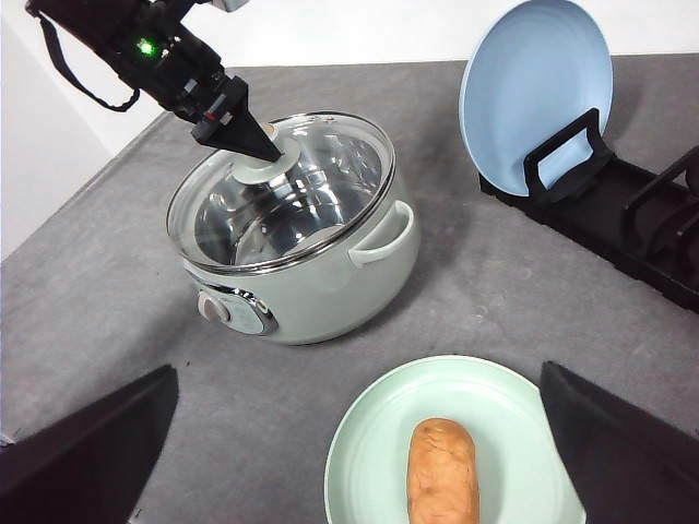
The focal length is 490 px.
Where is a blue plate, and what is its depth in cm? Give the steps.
Location: (540, 68)
Endpoints: (467, 146), (601, 32)
Apparent size = √((601 − 467)² + (146 − 32)²) = 176 px
Real size ≈ 18.9 cm
Depth = focal length × real size ÷ apparent size = 490 × 18.9 ÷ 176 = 52.6 cm
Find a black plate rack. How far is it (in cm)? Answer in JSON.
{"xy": [631, 215], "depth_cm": 44.8}
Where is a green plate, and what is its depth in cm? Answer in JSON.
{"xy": [525, 485], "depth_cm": 37.9}
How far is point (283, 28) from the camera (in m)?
0.951
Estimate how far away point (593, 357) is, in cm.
43.5
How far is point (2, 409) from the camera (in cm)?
60.1
